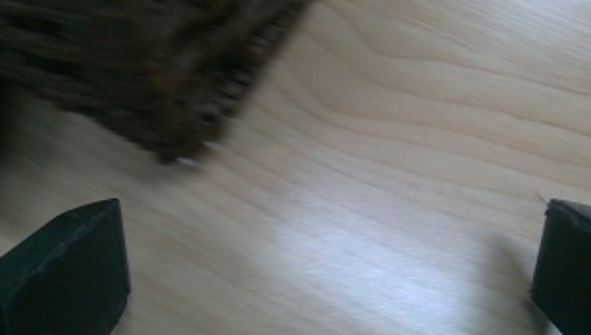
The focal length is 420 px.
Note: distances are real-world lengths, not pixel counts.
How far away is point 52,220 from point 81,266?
0.035ft

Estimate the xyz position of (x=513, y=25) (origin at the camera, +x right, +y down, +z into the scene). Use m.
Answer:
(0.068, -0.044, 0.132)

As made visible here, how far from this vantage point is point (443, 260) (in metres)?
0.10

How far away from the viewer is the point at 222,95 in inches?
4.10

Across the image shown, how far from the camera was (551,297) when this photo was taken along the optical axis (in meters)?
0.08

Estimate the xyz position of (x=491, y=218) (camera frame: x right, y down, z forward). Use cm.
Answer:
(4.9, 1.3, 10.5)

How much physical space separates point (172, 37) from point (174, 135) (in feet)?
0.08

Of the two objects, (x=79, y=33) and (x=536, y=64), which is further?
(x=536, y=64)

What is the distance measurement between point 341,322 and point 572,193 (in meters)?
0.07

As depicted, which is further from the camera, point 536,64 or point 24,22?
point 536,64

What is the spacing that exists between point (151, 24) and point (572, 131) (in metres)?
0.11

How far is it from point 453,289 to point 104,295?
76mm

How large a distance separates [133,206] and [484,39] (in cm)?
11.3

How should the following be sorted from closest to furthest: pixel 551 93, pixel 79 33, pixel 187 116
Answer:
pixel 79 33, pixel 187 116, pixel 551 93

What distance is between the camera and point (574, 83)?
122mm

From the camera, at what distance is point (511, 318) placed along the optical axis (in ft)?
0.31

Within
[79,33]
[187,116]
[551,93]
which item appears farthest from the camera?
[551,93]

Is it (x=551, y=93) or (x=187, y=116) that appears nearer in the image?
(x=187, y=116)

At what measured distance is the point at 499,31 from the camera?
0.431 feet

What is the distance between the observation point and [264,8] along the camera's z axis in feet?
0.35

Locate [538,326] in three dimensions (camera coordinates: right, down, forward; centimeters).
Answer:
(5.5, 3.6, 9.3)

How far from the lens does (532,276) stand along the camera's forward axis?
9.8 cm

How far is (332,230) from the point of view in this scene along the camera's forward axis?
4.08 inches
